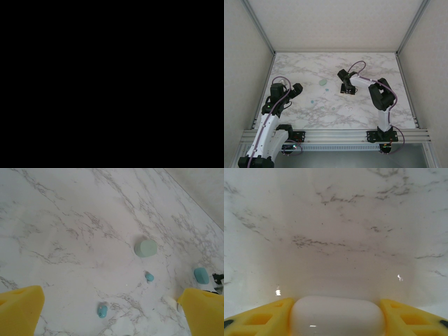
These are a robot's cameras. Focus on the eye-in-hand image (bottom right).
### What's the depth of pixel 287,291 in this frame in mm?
93

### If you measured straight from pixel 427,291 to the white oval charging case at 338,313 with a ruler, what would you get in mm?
62

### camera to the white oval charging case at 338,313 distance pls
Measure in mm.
78

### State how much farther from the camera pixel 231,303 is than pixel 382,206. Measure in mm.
23

